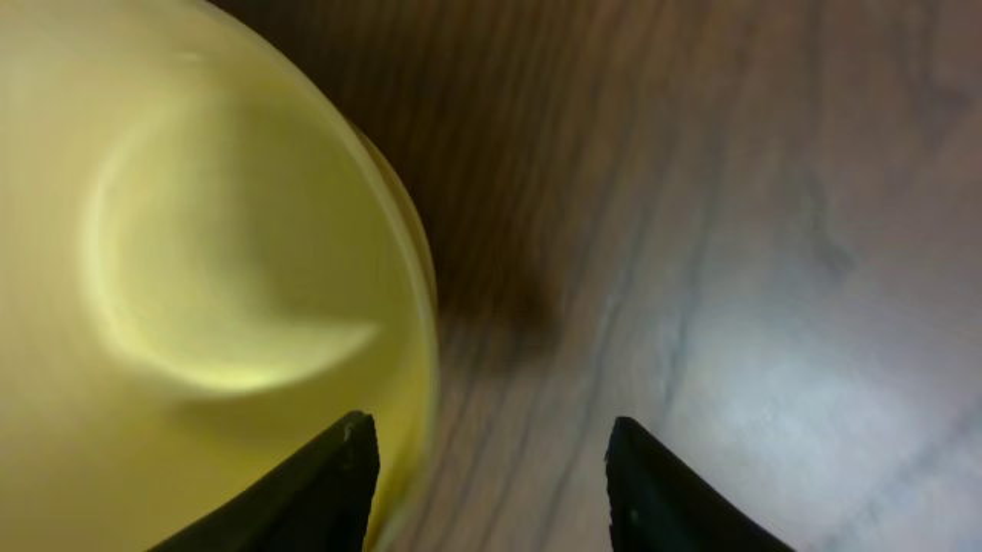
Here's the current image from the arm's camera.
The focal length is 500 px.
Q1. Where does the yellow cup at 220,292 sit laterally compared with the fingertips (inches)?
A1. 3 inches to the left, approximately.

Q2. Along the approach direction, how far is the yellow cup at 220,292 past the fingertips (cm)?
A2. The yellow cup at 220,292 is 4 centimetres ahead.

